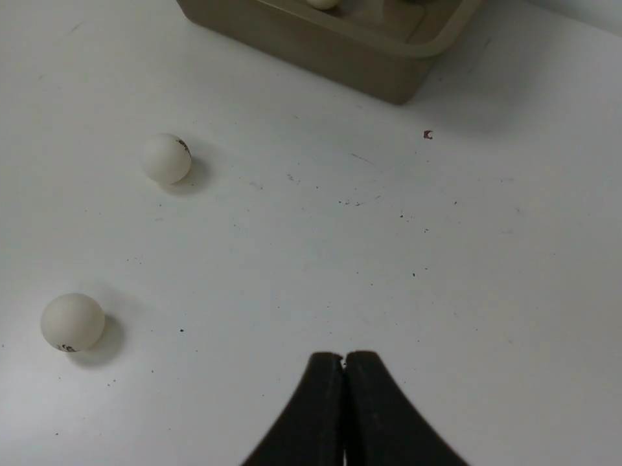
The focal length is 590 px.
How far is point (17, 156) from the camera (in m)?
0.51
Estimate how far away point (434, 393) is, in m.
0.41
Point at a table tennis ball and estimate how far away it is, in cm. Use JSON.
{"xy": [74, 316], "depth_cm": 40.3}
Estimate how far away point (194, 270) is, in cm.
45.7
